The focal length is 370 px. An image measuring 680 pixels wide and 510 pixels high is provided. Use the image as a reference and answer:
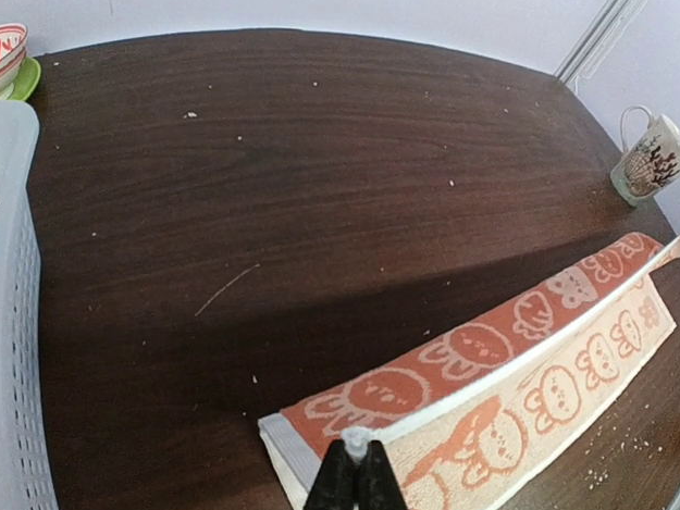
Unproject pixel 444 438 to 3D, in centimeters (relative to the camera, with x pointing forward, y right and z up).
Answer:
(20.7, 6.6, -11.7)

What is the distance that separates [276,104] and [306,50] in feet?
0.422

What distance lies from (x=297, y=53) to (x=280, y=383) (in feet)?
1.209

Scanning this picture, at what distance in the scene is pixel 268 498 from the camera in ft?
0.557

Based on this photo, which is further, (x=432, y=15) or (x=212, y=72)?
(x=432, y=15)

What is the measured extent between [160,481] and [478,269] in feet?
0.909

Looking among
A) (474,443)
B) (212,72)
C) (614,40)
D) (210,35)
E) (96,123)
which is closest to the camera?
(474,443)

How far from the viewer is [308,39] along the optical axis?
1.375 feet

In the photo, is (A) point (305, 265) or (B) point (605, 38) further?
(B) point (605, 38)

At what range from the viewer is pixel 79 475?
14.4 cm

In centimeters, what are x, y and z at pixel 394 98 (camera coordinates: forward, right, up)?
(39.0, 6.1, 17.9)

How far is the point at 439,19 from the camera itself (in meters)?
0.499

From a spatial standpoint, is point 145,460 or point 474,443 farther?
point 474,443

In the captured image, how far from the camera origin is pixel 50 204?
0.720 ft

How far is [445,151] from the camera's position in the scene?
36.2 centimetres

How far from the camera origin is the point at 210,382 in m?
0.196

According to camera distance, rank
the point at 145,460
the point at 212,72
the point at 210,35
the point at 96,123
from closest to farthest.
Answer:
1. the point at 145,460
2. the point at 96,123
3. the point at 212,72
4. the point at 210,35

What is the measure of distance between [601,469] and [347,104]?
42.6 centimetres

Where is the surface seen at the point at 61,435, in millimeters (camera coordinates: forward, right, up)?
(152, -163, -102)

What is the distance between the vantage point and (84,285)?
20.0cm

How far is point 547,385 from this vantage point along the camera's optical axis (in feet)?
0.806

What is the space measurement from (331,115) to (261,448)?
294mm

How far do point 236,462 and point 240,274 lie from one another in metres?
0.118
